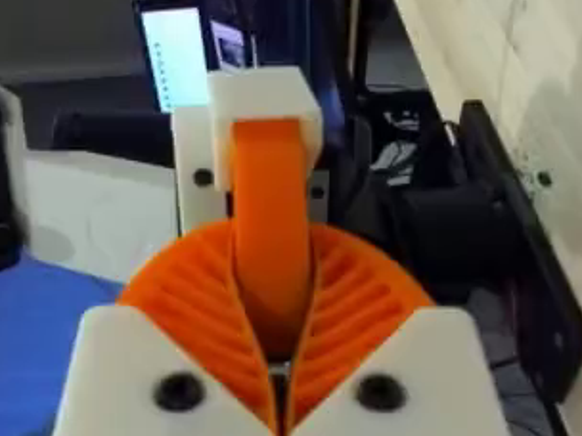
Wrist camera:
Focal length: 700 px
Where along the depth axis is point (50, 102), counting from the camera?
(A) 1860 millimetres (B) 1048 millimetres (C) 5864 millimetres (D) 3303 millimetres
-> (D)
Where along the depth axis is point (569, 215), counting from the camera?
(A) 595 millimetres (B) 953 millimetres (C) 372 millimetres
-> (C)
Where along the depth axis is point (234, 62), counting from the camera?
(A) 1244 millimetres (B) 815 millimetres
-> (A)
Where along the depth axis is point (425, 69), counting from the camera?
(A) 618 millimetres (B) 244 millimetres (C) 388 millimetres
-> (A)
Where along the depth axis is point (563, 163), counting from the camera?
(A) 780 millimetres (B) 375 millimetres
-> (B)
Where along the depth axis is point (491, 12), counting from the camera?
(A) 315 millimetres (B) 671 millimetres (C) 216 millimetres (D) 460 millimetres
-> (D)
